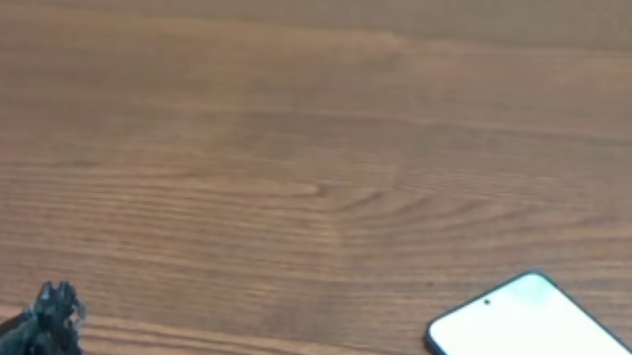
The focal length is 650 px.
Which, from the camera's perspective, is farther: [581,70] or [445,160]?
[581,70]

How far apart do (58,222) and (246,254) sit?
0.372 ft

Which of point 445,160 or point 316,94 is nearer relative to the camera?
point 445,160

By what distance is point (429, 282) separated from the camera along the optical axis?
1.129 ft

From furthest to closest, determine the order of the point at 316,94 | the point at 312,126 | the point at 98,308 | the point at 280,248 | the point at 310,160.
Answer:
1. the point at 316,94
2. the point at 312,126
3. the point at 310,160
4. the point at 280,248
5. the point at 98,308

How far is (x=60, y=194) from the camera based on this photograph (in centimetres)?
41.7

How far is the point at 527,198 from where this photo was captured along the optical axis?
399 mm

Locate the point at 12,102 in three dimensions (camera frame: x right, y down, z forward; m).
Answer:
(-0.227, -0.058, 0.514)

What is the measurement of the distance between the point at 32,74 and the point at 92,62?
0.046 metres

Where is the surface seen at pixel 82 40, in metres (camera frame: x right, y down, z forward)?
(-0.211, -0.126, 0.609)

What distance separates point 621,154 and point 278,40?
0.321 meters

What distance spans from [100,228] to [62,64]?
236 millimetres

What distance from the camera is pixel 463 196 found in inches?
15.87

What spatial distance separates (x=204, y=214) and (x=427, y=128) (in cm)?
17.3

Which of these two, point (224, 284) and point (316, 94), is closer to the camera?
point (224, 284)

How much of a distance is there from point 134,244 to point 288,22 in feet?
1.074

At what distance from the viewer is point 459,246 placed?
14.37 inches

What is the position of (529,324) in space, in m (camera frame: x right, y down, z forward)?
(0.102, 0.070, 0.307)

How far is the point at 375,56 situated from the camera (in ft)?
1.878

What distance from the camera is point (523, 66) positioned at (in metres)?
0.552

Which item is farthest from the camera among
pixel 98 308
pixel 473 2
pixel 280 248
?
pixel 473 2

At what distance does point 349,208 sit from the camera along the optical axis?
0.396 m

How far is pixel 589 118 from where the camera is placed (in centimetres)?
47.5
